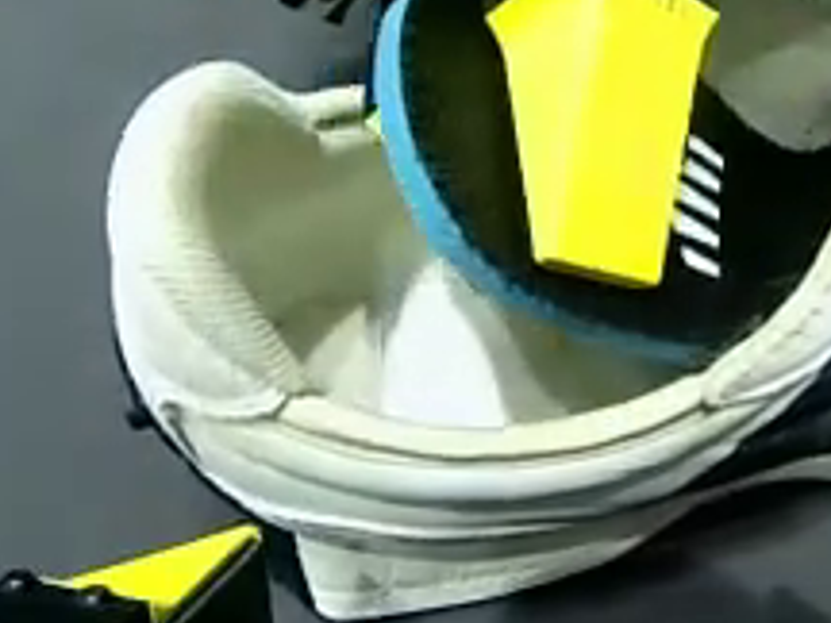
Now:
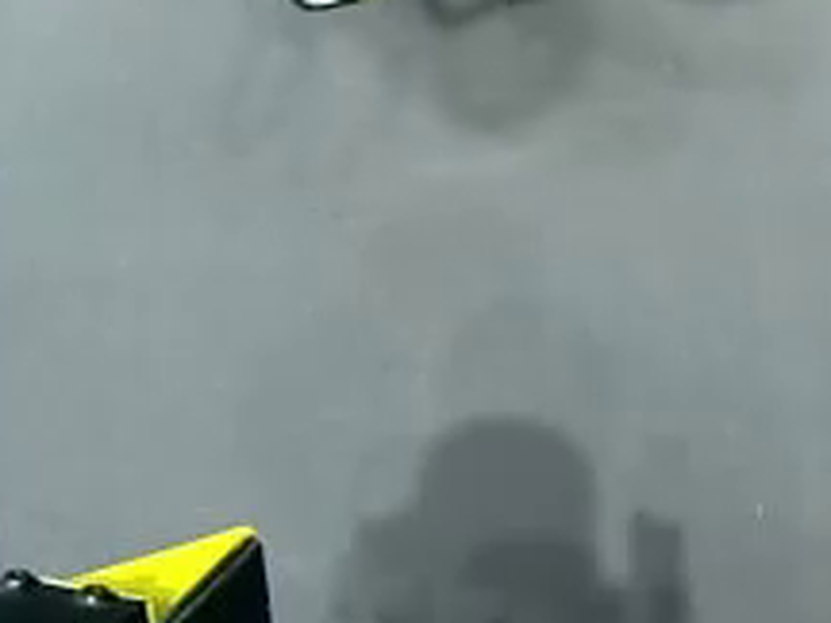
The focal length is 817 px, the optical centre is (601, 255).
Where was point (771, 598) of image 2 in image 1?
out of view
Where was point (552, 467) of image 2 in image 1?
out of view
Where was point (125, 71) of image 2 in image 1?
out of view
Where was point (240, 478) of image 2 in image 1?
out of view
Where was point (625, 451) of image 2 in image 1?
out of view
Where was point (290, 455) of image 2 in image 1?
out of view
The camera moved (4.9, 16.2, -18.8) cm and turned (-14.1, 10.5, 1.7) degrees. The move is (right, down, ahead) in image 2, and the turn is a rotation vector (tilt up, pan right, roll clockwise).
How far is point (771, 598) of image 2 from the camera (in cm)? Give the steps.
Match in image 1: out of view, so can't triangulate
Estimated depth ≈ 32.3 cm
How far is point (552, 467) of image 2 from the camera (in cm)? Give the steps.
Match in image 1: out of view, so can't triangulate
Estimated depth ≈ 32.2 cm
